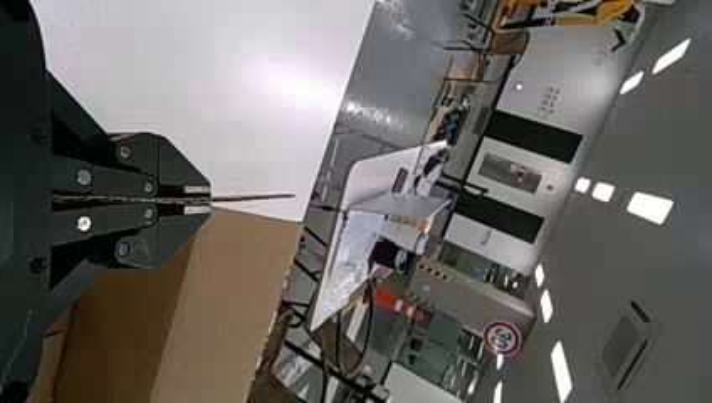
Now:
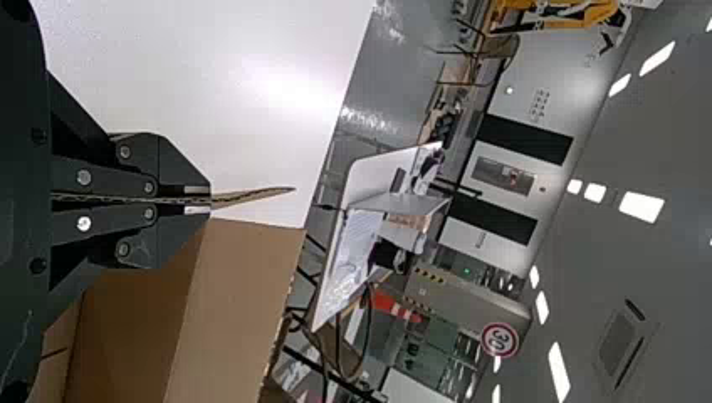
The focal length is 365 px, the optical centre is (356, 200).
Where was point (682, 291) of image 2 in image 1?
[689, 294]
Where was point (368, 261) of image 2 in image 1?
[369, 260]
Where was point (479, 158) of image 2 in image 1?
[486, 155]
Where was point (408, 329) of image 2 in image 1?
[412, 325]
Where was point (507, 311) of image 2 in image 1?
[511, 309]
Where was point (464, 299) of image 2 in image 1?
[468, 296]
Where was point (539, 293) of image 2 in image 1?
[544, 291]
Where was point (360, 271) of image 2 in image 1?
[360, 270]
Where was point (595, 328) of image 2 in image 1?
[599, 329]
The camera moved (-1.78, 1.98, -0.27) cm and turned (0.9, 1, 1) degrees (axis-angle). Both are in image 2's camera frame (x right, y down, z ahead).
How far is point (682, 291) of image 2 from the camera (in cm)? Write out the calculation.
Match in image 1: (689, 294)
Lens distortion: small
Corrected for the turn = (689, 294) rotated by (-0.9, -1, -1) degrees = (680, 293)
Shift in x = 680 - 682 = -2 px, too small to triangulate
Depth by eye: about 292.3 cm
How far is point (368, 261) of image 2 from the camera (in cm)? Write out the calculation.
Match in image 1: (369, 260)
Lens distortion: small
Corrected for the turn = (369, 260) rotated by (-0.9, -1, -1) degrees = (364, 266)
Shift in y = 266 - 261 = 5 px, too small to triangulate
Depth by eye: about 147.9 cm
